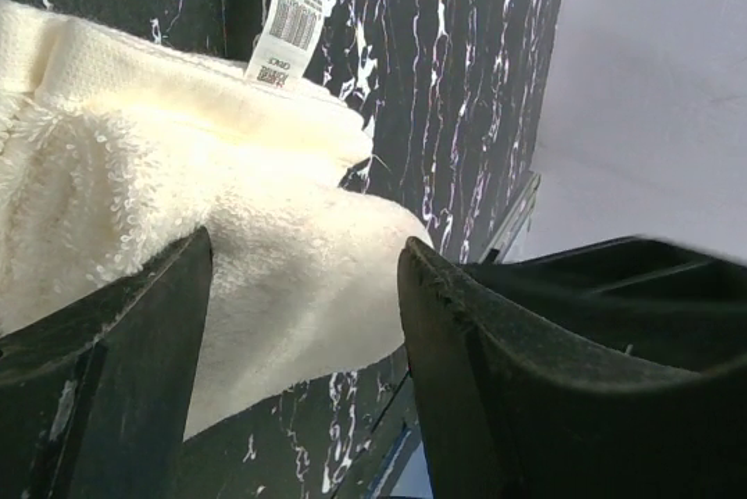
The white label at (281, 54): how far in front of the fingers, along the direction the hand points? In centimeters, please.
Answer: 6.5 centimeters or so.
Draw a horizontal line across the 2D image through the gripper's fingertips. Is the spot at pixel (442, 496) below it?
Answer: Yes.
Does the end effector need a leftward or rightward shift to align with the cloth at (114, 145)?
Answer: Should be left.
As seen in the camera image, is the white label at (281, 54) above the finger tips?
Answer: Yes.
